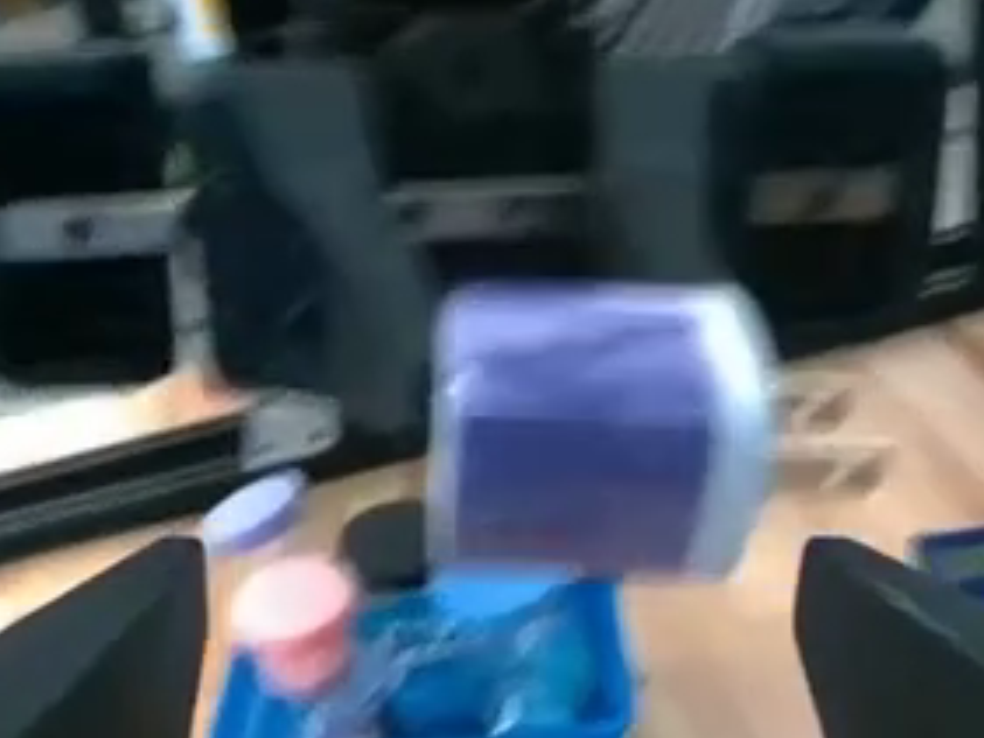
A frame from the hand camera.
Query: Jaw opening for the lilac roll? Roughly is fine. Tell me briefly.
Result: I'd estimate 36mm.
